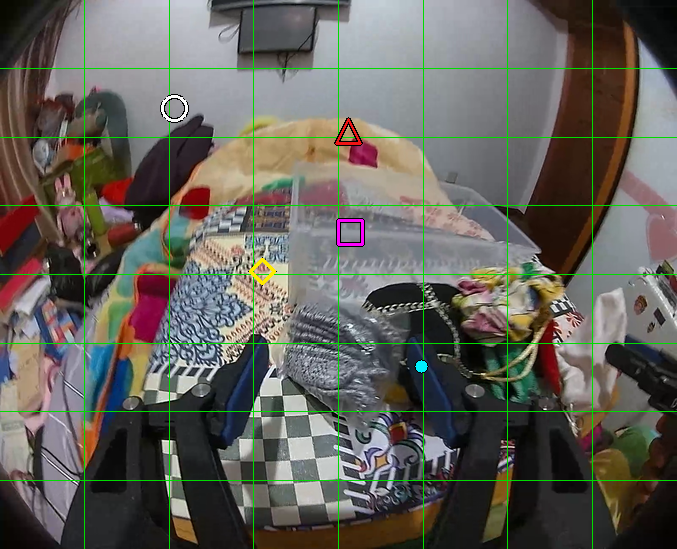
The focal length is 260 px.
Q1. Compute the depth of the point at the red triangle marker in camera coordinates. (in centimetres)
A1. Estimated at 66.9 cm.

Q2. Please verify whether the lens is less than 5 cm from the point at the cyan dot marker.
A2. No.

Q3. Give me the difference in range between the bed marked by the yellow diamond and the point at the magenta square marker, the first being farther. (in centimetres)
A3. The bed marked by the yellow diamond sits 6.7 cm further back.

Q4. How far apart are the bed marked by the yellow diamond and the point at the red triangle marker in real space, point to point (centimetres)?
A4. My estimate is 59.7 cm.

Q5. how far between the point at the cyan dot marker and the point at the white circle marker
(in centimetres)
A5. I'd say 168.6 cm.

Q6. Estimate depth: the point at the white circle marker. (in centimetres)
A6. That's 104.6 cm.

